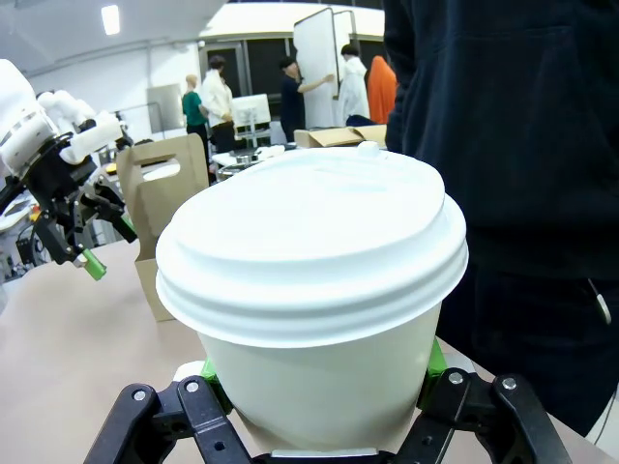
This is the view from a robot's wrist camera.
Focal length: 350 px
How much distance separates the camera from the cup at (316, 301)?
Looks like 6.3 cm.
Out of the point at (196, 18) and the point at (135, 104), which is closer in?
The point at (196, 18) is closer.
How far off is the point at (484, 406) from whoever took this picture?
8.5 cm, roughly.
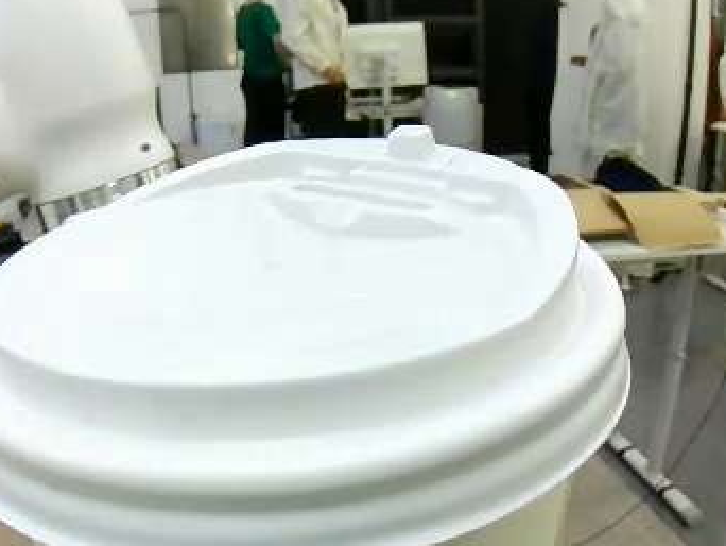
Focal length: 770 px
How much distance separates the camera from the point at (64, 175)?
Looks like 38.6 cm.
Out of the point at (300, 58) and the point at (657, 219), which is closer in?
The point at (657, 219) is closer.
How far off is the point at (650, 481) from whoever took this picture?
222.8 cm, roughly.
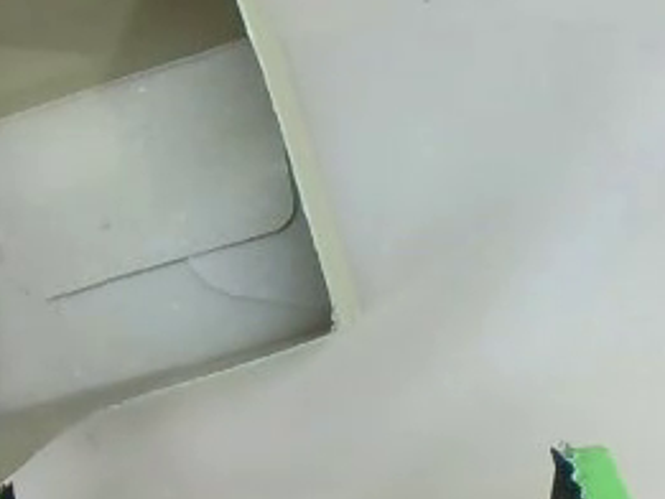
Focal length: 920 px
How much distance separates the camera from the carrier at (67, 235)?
Looks like 24.9 cm.
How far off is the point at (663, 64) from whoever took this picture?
23.9 cm, roughly.
